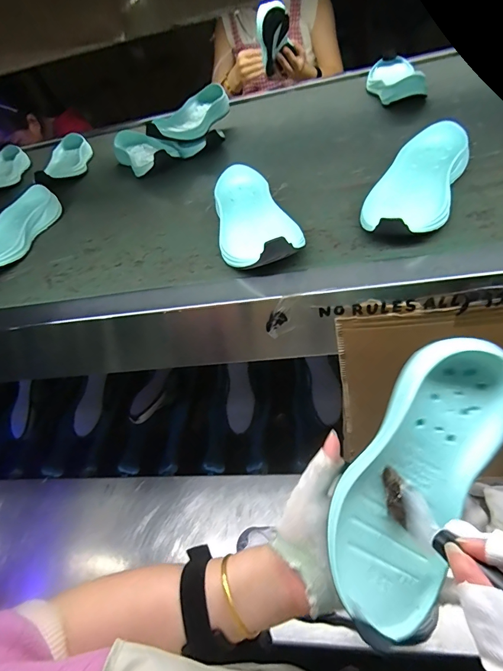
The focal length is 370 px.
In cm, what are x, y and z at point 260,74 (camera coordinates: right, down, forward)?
(2.4, -73.5, 104.2)

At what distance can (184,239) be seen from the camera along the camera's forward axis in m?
0.49

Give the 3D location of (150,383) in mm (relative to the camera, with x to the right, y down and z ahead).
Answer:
(-234, 110, 851)

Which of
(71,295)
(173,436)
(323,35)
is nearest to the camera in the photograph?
(71,295)

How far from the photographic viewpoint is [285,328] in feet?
1.27

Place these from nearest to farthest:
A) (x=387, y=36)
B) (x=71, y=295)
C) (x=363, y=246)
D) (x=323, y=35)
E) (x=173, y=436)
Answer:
(x=363, y=246)
(x=71, y=295)
(x=173, y=436)
(x=323, y=35)
(x=387, y=36)

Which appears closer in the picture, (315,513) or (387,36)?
(315,513)

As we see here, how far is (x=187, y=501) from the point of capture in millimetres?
656

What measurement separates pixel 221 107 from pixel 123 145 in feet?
0.69

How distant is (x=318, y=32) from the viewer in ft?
3.55

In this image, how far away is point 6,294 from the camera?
18.97 inches

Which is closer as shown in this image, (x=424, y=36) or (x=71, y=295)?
(x=71, y=295)

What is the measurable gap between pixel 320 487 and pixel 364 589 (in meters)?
0.07

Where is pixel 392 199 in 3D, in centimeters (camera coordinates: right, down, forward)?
(15.9, -15.3, 41.6)

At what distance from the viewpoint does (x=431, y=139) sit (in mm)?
459

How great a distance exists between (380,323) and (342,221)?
141 millimetres

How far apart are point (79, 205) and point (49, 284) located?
255mm

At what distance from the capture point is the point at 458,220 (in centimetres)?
39.1

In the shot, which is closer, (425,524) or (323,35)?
(425,524)

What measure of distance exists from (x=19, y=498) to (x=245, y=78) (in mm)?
1192

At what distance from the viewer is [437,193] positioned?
16.19 inches

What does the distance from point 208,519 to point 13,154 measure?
0.91 m

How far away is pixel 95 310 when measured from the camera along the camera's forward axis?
1.352 ft
